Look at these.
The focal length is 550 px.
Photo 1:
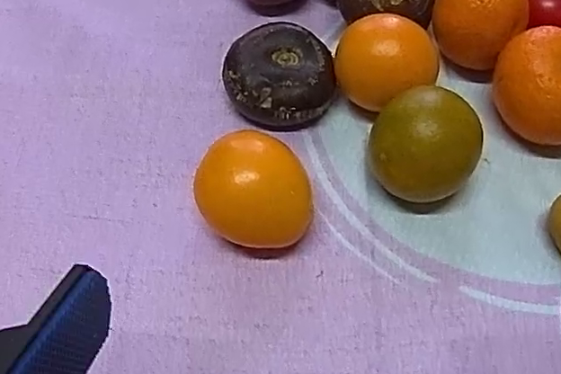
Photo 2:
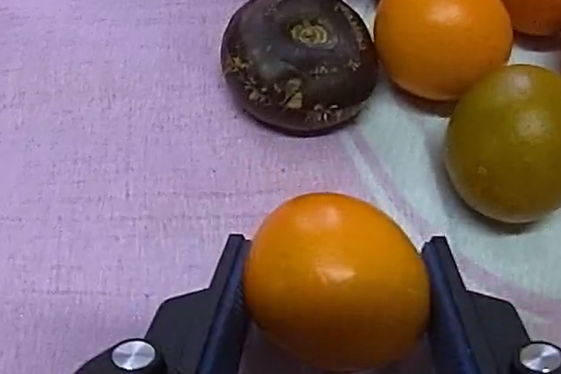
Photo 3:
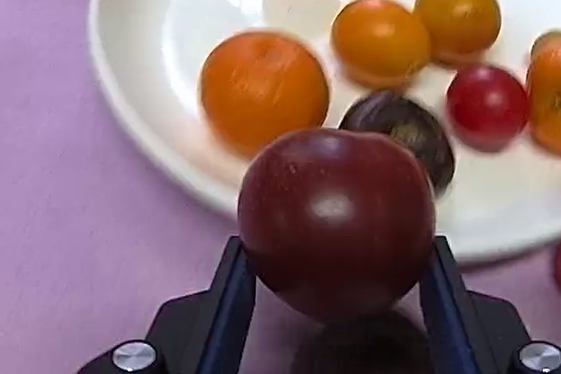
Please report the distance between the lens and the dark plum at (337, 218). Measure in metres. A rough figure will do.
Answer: Approximately 0.10 m.
